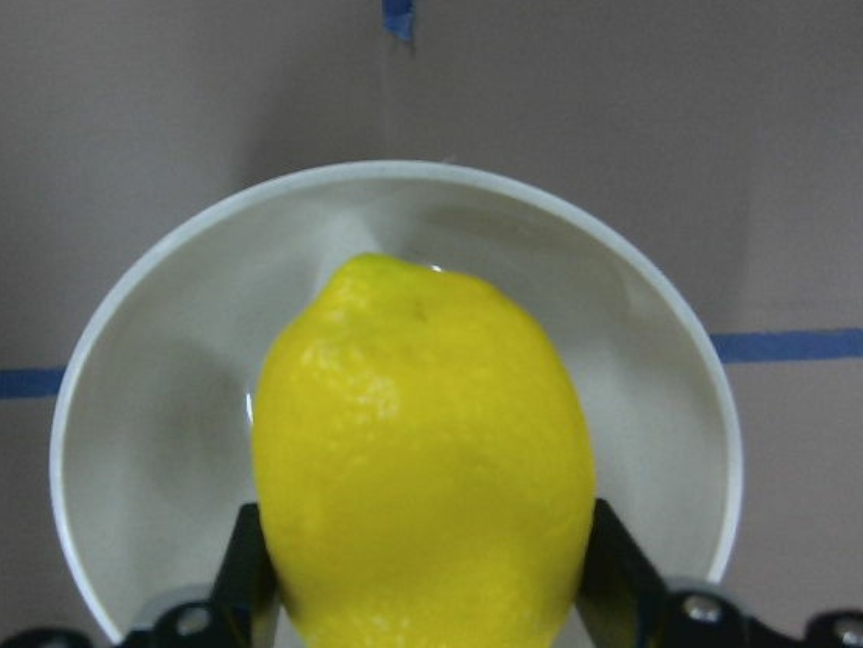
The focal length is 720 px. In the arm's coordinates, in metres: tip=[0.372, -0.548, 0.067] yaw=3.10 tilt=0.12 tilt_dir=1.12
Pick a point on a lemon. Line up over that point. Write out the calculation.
Lemon: at (422, 462)
Going straight down, the gripper lands at: (418, 415)
Gap right in the image ~ -0.001 m
Gap up in the image ~ 0.035 m, ignoring height (the point only appears below the landing spot because of the viewpoint)
Image right, in the arm's axes = (cos(yaw), sin(yaw)) = (cos(3.10), sin(3.10)) = (-0.999, 0.042)
Image up, in the arm's axes = (-sin(yaw), cos(yaw)) = (-0.042, -0.999)
Move = gap right * image right + gap up * image up = -0.001 * (-0.999, 0.042) + 0.035 * (-0.042, -0.999) = (0.000, -0.035) m
Target = tip + move = (0.372, -0.548) + (0.000, -0.035) = (0.372, -0.583) m
Length of the move = sqrt(0.000**2 + (-0.035)**2) = 0.035 m
Lined up already (within 0.02 m)? 0.035 >= 0.02, so no
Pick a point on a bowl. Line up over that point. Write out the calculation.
Bowl: at (151, 473)
Going straight down, the gripper lands at: (418, 415)
Gap right in the image ~ -0.070 m
Gap up in the image ~ 0.002 m
Image right, in the arm's axes = (cos(yaw), sin(yaw)) = (cos(3.10), sin(3.10)) = (-0.999, 0.042)
Image up, in the arm's axes = (-sin(yaw), cos(yaw)) = (-0.042, -0.999)
Move = gap right * image right + gap up * image up = -0.070 * (-0.999, 0.042) + 0.002 * (-0.042, -0.999) = (0.070, -0.005) m
Target = tip + move = (0.372, -0.548) + (0.070, -0.005) = (0.442, -0.553) m
Length of the move = sqrt(0.070**2 + (-0.005)**2) = 0.070 m
Lined up already (within 0.02 m)? 0.070 >= 0.02, so no
